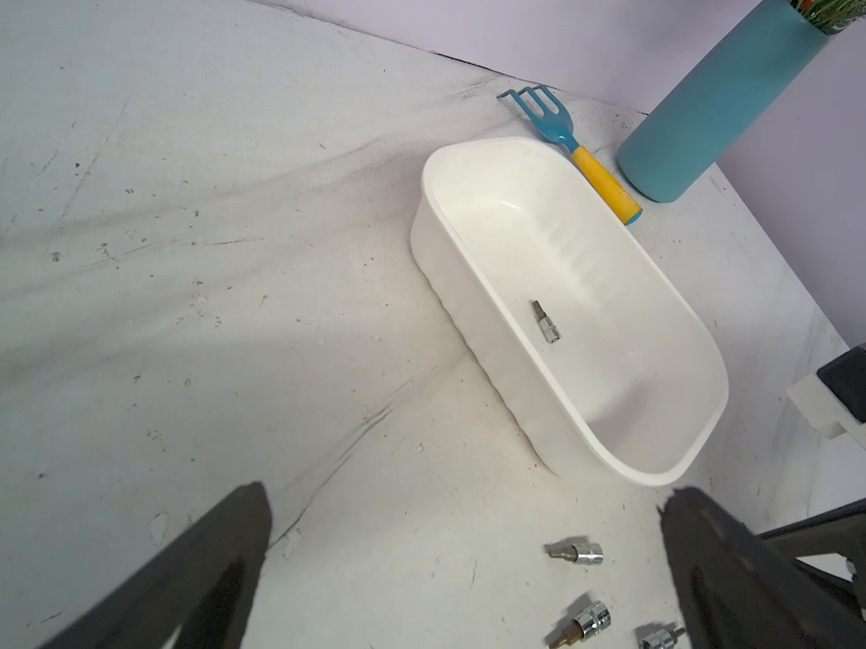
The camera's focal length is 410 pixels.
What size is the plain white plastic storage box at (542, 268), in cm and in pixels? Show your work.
Physical span: about 24.5 cm
Endpoints: (461, 143), (678, 477)
Span in pixels = sqrt((678 - 461)^2 + (477 - 143)^2) = 398 px
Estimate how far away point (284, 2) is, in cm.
40.9
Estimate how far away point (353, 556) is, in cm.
20.2
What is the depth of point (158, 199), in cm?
25.5
